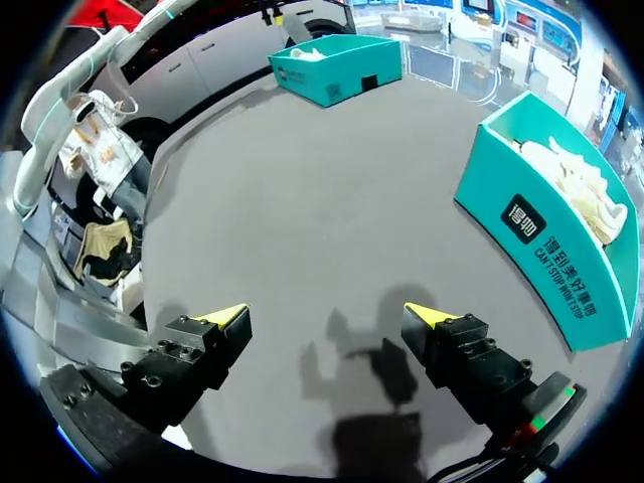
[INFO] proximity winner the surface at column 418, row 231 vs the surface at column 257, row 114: the surface at column 418, row 231
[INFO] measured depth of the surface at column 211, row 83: 174 cm
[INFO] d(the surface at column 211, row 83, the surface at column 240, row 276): 255 cm
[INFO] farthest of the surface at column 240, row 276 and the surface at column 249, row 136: the surface at column 249, row 136
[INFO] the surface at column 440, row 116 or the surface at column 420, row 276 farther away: the surface at column 440, row 116
